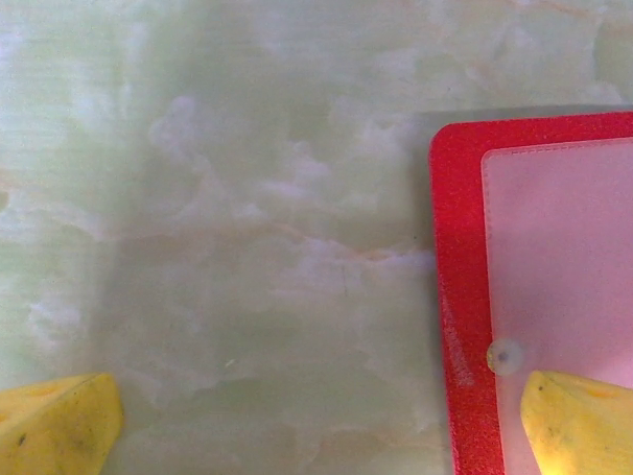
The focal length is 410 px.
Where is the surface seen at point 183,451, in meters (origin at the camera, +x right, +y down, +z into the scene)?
(-0.031, 0.050, 0.094)

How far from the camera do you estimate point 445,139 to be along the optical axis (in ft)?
0.310

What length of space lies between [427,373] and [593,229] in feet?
0.176

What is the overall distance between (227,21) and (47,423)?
92mm

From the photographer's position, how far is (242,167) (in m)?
0.097

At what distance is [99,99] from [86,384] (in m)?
0.064

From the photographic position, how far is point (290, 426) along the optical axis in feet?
0.314

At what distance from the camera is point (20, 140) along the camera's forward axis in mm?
93

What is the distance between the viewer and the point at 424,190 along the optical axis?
0.326 ft

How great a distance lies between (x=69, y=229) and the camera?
93 mm

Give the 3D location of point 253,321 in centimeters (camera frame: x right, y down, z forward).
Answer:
(-1.5, 2.0, 9.6)

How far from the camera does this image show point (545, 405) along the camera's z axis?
8.6 centimetres

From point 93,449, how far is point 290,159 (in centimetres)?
7.7

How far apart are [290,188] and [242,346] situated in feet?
0.127

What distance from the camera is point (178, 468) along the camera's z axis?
3.69 inches

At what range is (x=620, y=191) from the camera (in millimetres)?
99

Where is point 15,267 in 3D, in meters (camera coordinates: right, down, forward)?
(-0.069, 0.007, 0.092)
